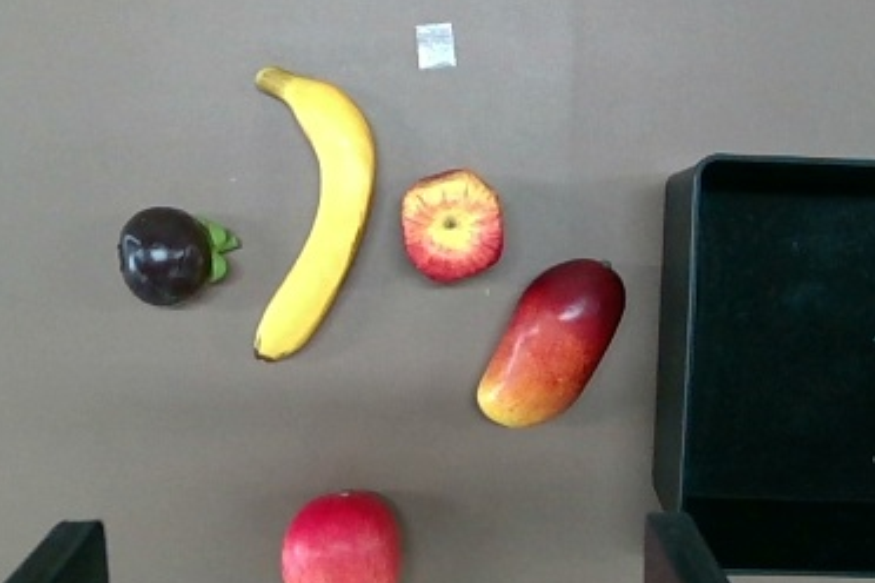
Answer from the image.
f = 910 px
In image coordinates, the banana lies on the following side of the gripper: left.
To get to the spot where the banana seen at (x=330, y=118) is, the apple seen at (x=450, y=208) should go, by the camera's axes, 7.6 cm to the left, 5.7 cm up and 2.9 cm forward.
